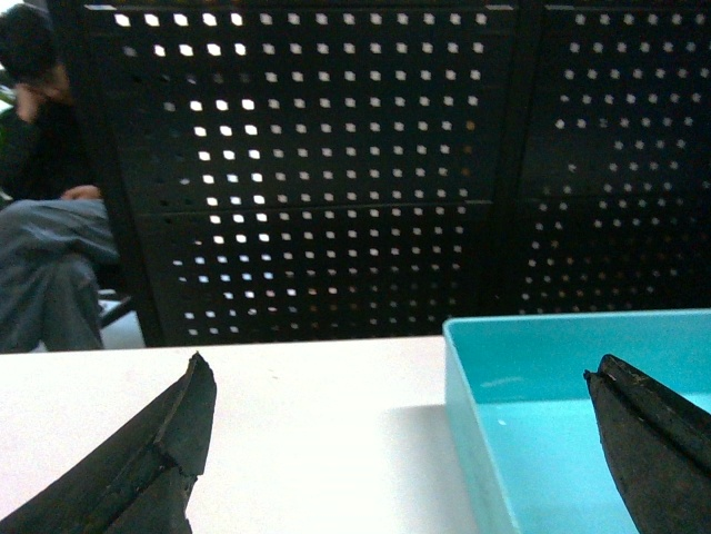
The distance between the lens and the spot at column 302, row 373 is 0.502 meters.
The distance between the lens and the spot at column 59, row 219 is 1.101 meters.
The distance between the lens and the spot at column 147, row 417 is 0.077 meters.
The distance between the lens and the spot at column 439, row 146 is 0.701 meters.
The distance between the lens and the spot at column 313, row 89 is 0.641 meters.
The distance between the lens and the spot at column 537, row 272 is 0.831 meters.
